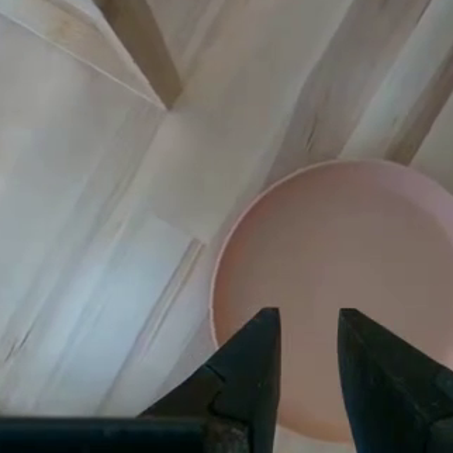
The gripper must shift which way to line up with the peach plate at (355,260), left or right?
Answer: right
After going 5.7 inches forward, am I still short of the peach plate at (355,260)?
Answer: Yep
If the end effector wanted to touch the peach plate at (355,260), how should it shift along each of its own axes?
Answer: Right by 1.8 inches; down by 2.3 inches; forward by 7.6 inches
